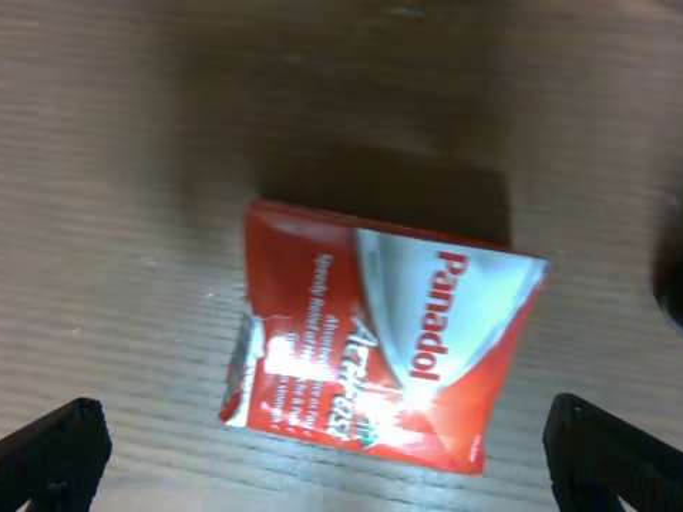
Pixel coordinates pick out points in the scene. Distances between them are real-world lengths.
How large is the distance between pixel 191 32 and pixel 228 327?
0.326ft

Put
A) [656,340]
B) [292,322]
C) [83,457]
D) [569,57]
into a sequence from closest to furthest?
[83,457], [292,322], [569,57], [656,340]

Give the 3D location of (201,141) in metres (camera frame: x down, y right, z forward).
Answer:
(-0.038, -0.046, 0.150)

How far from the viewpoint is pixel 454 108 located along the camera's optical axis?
0.487ft

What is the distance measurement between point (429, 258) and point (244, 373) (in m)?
0.06

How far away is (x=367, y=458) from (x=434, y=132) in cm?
12.1

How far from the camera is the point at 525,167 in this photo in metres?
0.15

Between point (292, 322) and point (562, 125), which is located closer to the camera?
point (292, 322)

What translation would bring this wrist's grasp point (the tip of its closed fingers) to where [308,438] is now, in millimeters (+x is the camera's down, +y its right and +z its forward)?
(21, -4, 42)

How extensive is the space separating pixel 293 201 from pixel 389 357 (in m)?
0.06

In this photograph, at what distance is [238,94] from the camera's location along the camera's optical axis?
14.7cm

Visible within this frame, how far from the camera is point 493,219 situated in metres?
0.16

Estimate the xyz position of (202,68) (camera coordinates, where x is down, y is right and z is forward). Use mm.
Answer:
(-60, -45, 145)

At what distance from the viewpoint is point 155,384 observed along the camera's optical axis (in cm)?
16.9

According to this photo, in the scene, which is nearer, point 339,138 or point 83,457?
point 83,457

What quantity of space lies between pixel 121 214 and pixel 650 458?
0.507 feet

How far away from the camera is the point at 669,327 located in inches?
6.47

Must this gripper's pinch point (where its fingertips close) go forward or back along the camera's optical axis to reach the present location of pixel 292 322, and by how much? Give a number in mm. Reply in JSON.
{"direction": "forward", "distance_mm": 30}

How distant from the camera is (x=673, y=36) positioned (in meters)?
0.14

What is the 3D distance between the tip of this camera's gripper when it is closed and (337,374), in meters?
0.04

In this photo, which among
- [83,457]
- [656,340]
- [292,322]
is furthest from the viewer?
[656,340]

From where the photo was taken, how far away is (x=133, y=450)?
0.575 ft

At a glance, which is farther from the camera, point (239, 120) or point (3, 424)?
point (3, 424)

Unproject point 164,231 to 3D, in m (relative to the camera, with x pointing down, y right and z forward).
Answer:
(-0.009, -0.061, 0.156)

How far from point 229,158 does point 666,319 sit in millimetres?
158

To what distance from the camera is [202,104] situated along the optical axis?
0.15m

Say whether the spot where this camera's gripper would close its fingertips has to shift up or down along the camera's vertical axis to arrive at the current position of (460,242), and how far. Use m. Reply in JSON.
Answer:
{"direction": "up", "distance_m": 0.038}
